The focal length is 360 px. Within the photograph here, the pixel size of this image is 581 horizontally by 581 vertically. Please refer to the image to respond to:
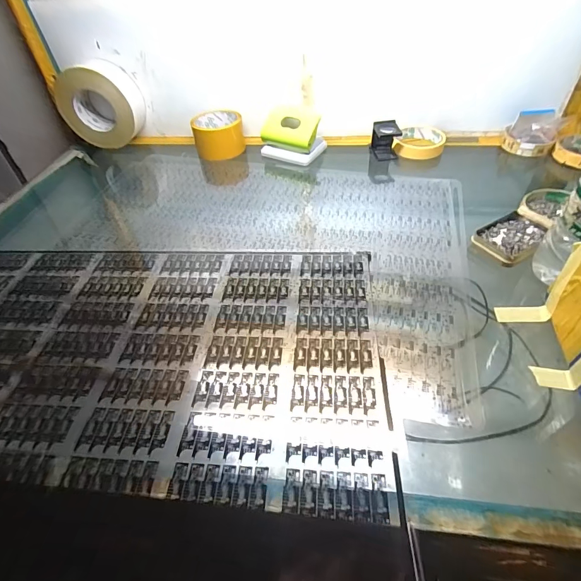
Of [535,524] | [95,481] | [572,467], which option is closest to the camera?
[535,524]

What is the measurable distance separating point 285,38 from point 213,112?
0.196m

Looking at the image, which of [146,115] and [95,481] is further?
[146,115]

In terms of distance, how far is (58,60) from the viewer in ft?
2.155

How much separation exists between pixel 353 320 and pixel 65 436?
28.8cm

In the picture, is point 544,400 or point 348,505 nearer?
point 348,505

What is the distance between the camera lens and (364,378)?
0.338 meters

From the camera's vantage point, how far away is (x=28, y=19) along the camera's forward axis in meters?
0.603

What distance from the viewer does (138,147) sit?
77.8 cm

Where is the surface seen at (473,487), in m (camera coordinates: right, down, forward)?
(0.215, 0.230, 0.423)

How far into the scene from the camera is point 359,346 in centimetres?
36.4

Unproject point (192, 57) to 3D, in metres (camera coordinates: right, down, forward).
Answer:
(-0.179, -0.429, 0.665)

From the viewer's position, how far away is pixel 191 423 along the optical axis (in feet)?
1.024

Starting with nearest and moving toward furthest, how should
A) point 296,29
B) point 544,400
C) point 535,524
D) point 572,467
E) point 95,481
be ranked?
1. point 535,524
2. point 95,481
3. point 572,467
4. point 544,400
5. point 296,29

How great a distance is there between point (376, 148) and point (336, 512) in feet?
1.928

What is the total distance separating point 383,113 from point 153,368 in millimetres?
649

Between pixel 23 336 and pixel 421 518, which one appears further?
pixel 23 336

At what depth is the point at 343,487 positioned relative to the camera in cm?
26.9

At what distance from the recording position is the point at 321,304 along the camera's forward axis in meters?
0.407

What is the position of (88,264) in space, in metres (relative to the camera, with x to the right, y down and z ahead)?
(-0.263, -0.033, 0.471)

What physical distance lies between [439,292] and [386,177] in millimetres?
346

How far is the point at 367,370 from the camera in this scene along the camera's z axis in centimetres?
34.5

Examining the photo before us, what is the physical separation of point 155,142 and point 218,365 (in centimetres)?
58.8
